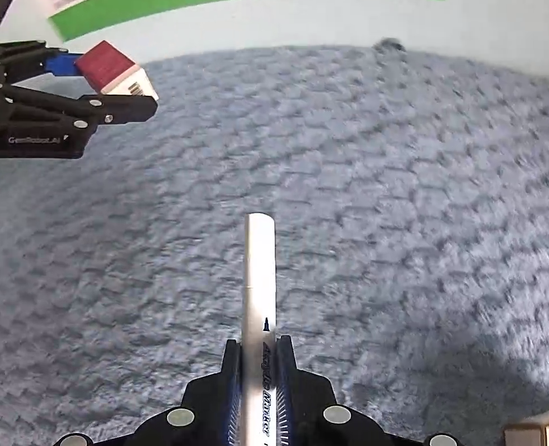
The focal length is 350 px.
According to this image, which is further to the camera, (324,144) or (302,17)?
(302,17)

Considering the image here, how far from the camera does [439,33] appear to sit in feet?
1.001

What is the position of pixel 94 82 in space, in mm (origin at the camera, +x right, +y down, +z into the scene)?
(-116, -97, 196)

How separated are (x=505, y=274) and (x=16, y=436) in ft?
1.334

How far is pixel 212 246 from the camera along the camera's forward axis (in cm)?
24.9

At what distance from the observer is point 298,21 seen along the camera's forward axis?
13.48 inches

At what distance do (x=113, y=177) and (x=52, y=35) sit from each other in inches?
12.25

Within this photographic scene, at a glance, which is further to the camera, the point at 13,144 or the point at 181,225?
the point at 181,225

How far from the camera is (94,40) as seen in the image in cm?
39.8

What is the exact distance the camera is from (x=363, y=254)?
0.224 metres

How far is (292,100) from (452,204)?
0.172 metres

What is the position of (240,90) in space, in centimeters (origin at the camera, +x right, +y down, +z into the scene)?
(-3.3, -13.6, 33.7)

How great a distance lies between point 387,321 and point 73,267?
10.09 inches

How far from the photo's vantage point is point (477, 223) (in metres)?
0.219

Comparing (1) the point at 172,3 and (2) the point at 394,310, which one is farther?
(1) the point at 172,3

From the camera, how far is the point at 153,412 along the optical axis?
19.3 cm

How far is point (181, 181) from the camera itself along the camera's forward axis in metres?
0.288
